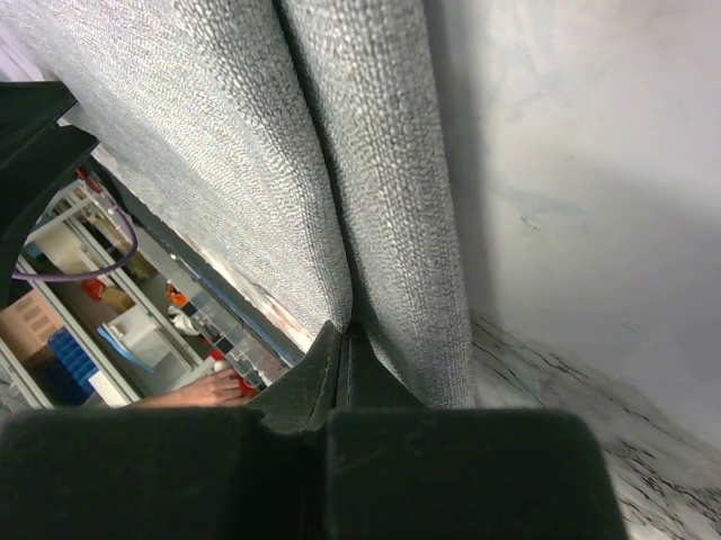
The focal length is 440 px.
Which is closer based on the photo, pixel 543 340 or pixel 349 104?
pixel 349 104

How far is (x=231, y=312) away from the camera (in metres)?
0.445

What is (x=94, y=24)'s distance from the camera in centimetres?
13.4

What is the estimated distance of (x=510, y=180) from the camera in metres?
0.062

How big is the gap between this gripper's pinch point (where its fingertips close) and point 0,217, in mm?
222

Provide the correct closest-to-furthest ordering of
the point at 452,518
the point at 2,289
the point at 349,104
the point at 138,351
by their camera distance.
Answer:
the point at 452,518, the point at 349,104, the point at 2,289, the point at 138,351

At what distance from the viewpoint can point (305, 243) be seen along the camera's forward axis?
0.100 m

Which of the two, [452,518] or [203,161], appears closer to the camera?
[452,518]

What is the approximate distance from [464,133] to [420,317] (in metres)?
0.041

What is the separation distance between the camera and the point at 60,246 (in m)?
2.377

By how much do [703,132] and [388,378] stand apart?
70mm

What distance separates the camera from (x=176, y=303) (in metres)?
2.241

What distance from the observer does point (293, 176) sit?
0.085 m

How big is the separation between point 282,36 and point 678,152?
0.183 feet

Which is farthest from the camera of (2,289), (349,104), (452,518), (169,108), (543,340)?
(2,289)

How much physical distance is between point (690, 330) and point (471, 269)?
0.036m

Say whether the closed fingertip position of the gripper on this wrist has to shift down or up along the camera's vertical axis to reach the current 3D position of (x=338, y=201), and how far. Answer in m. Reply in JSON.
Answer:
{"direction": "up", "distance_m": 0.034}

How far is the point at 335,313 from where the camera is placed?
123 mm

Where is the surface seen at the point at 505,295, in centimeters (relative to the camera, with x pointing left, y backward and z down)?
(-2.7, -8.3, 0.4)

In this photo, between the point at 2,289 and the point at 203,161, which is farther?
the point at 2,289

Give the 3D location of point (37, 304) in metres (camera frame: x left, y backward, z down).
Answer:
(1.694, -2.272, 0.166)

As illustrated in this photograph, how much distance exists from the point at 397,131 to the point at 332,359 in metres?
0.062

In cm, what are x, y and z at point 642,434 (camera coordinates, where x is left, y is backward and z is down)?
(-5.2, -8.2, 3.0)

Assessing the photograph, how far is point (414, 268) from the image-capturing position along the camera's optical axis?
0.266 feet

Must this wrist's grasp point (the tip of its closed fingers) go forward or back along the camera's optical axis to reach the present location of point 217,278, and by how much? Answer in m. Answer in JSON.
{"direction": "forward", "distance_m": 0.225}

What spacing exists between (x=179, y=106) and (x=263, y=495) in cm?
11.9

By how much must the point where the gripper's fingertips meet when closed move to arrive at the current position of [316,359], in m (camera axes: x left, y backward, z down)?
(0.005, 0.042, 0.001)
